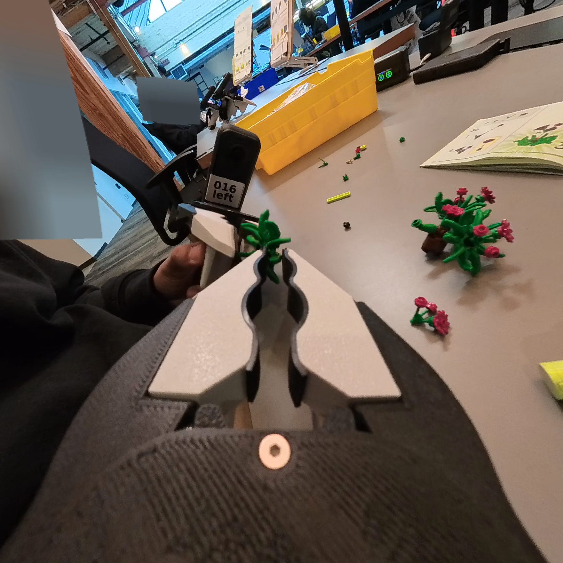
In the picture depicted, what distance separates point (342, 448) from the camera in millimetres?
52

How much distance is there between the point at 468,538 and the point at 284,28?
156.1 centimetres

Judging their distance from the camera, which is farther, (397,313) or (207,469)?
(397,313)

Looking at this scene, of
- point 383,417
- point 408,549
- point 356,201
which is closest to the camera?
point 408,549

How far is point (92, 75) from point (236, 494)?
2.132 metres

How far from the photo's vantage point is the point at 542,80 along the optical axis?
32.1 cm

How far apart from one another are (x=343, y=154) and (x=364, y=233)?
0.250 m

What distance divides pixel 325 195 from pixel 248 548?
1.247ft

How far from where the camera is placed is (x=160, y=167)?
1741 mm

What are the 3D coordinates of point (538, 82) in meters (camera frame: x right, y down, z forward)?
(0.323, -0.253, 0.322)

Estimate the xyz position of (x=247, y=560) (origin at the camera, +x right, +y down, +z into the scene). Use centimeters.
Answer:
(-0.5, 4.1, 3.9)

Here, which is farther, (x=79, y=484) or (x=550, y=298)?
(x=550, y=298)

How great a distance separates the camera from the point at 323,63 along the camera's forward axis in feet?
3.806

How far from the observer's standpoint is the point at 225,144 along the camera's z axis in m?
0.253

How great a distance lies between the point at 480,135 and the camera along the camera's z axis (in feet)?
0.942

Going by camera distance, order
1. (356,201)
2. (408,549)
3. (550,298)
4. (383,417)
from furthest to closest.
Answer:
(356,201) → (550,298) → (383,417) → (408,549)

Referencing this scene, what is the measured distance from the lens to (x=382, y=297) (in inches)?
8.20

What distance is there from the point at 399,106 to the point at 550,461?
0.570m

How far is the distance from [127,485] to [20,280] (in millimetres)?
285

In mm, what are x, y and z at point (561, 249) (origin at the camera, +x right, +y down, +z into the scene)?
(182, -22, 170)

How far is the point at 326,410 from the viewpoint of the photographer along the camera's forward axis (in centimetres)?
7.2

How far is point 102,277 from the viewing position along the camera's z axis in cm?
306.6
